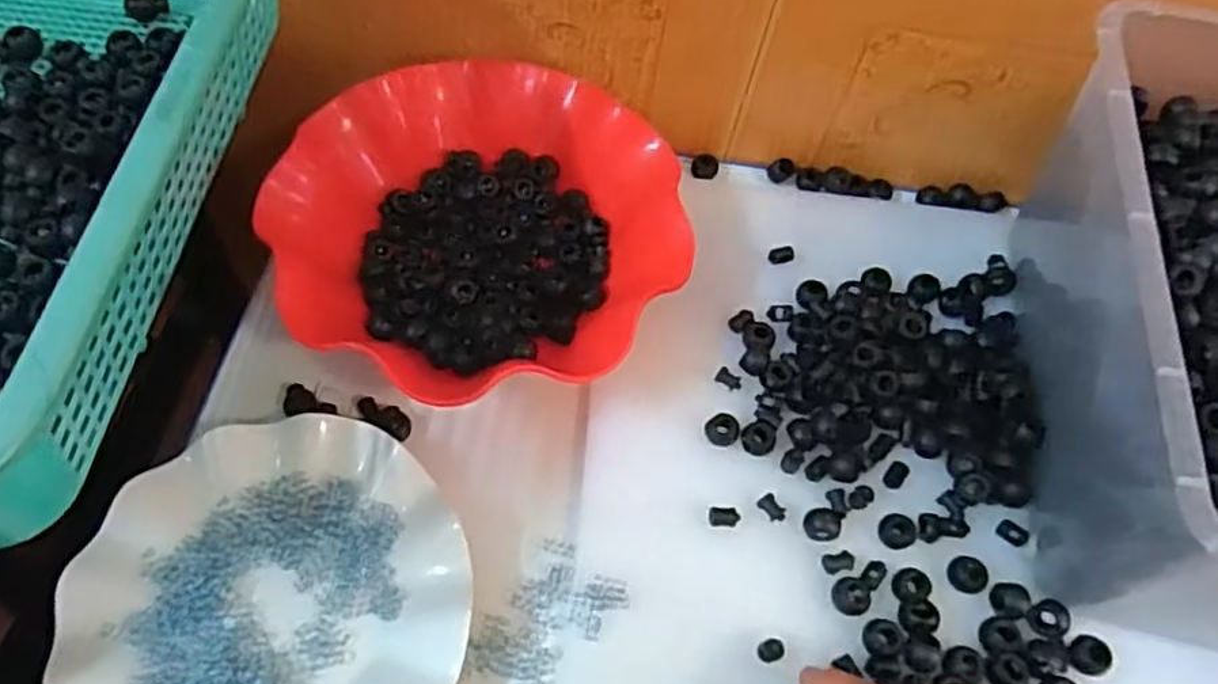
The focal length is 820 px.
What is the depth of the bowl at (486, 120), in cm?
46.9
